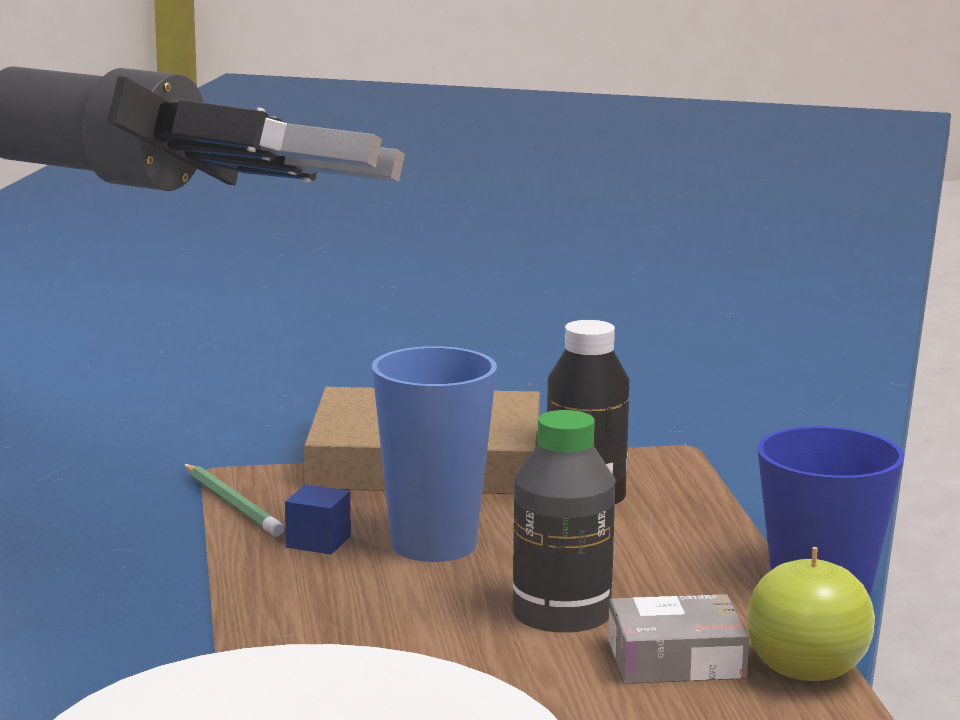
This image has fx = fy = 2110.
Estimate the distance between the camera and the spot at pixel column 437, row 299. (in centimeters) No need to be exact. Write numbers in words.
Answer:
one hundred seventy-three centimetres
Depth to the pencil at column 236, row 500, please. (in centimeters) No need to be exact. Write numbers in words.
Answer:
one hundred twenty-nine centimetres
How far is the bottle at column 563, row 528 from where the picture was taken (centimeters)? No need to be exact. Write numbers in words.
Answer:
one hundred eleven centimetres
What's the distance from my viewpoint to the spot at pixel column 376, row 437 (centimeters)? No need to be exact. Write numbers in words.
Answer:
one hundred thirty-three centimetres
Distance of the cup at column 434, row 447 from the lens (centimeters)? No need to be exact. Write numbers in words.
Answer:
one hundred nineteen centimetres
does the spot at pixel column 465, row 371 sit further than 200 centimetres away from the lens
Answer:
nope
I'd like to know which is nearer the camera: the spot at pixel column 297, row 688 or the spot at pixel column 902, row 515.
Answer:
the spot at pixel column 297, row 688
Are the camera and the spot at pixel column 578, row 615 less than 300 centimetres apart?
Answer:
yep
